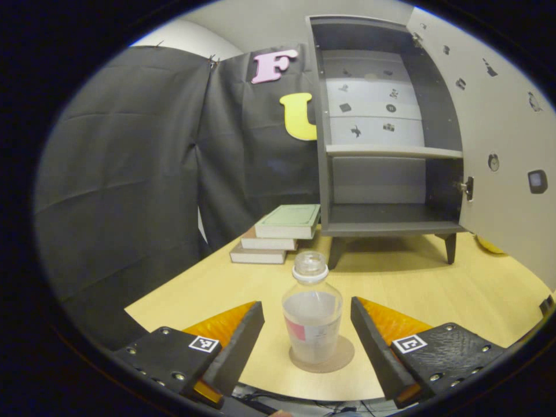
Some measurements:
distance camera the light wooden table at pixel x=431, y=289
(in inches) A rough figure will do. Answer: Roughly 10 in
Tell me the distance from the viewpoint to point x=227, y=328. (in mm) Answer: Roughly 97 mm
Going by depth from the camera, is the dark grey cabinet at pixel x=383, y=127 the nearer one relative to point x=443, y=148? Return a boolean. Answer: False
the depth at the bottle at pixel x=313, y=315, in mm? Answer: Roughly 133 mm
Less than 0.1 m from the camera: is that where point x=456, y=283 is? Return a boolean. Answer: False
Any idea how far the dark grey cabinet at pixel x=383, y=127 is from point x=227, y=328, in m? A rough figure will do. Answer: Roughly 0.74 m
